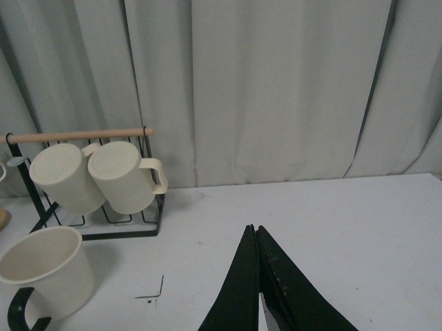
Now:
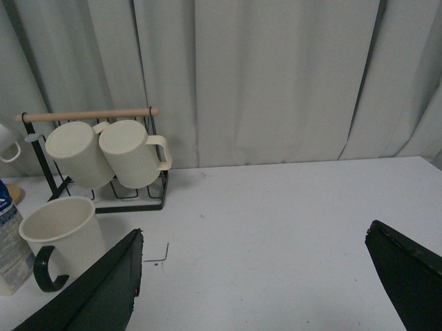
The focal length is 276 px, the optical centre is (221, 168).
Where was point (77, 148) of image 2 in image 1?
[64, 173]
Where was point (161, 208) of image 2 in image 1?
[156, 234]
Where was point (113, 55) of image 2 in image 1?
[105, 71]
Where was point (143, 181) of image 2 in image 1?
[136, 206]
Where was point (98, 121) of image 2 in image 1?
[89, 142]
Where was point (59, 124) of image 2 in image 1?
[47, 145]
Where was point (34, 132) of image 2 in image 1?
[19, 154]
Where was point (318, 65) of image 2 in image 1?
[324, 80]
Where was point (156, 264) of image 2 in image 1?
[149, 301]
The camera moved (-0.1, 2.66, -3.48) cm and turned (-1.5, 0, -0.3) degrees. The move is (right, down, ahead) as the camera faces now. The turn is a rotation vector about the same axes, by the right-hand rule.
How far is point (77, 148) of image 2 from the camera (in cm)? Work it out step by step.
Match in image 1: (64, 173)
Lens distortion: small
Corrected for the turn = (64, 173) rotated by (1.5, 0, 0.3) degrees = (64, 165)
Shift in y = 165 − 148 = 17 px
Pixels from centre = 165 − 168 = -3 px
Depth = (focal length × move down − pixels from centre × move ahead) / shift = (276 × 2.66 − (-3) × (-3.48)) / 17 = (734.16 − 10.44) / 17 = 723.72 / 17 = 42.6 cm
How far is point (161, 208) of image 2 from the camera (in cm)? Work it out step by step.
Match in image 1: (156, 234)
Lens distortion: small
Corrected for the turn = (156, 234) rotated by (1.5, 0, 0.3) degrees = (156, 226)
Shift in y = 226 − 208 = 18 px
Pixels from centre = 226 − 168 = 58 px
Depth = (focal length × move down − pixels from centre × move ahead) / shift = (276 × 2.66 − 58 × (-3.48)) / 18 = (734.16 − (-201.84)) / 18 = 936 / 18 = 52.0 cm
